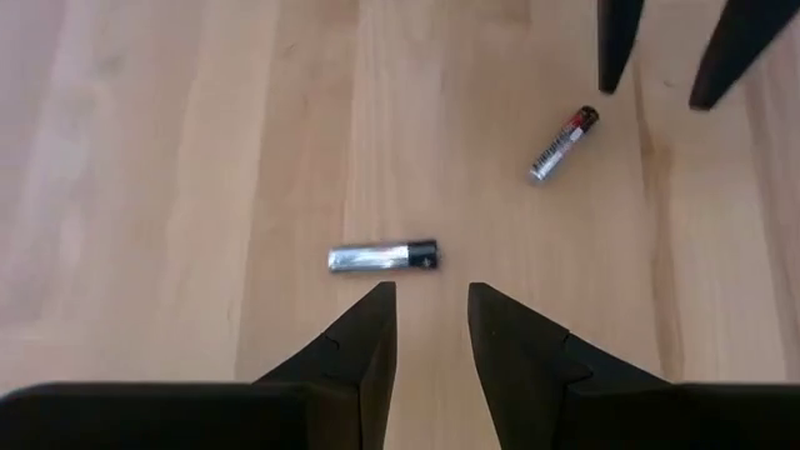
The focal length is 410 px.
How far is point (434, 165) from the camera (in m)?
0.20
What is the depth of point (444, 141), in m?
0.20
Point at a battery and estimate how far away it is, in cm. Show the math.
Pixel: (584, 119)
Edge pixels: (531, 180), (593, 109)
Size in pixels = √((593 - 531)² + (180 - 109)²) = 94 px
Real size ≈ 4.5 cm
Depth = focal length × real size / size in pixels = 410 × 4.5 / 94 = 19.6 cm
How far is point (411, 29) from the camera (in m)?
0.22
